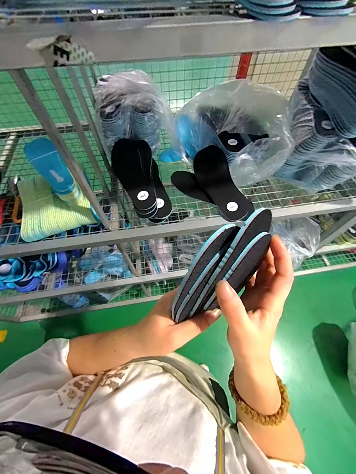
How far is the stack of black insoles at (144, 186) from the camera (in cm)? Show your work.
Edges: (123, 138), (157, 222)
Real size: about 24.3 cm
Apparent size = sqrt((157 - 123)^2 + (222 - 138)^2) = 91 px
Focal length: about 190 px
Distance from the camera = focal length * real size / apparent size = 190 * 24.3 / 91 = 50.7 cm
